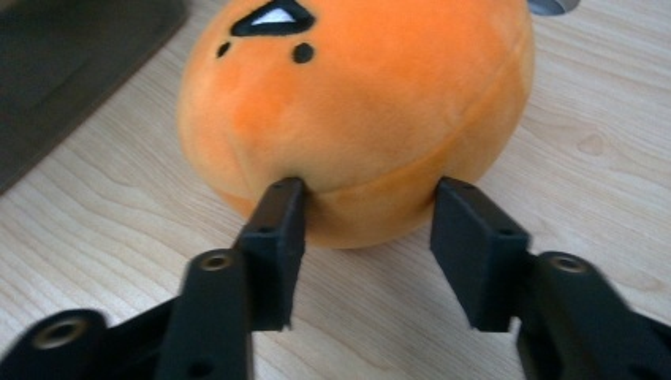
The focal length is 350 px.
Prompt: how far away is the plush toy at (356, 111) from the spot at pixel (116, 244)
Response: about 14.8cm

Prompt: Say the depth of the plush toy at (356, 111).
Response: about 8.6cm

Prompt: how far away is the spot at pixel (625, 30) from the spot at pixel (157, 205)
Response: about 29.9cm

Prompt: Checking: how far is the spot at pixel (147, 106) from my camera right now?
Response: about 20.4cm

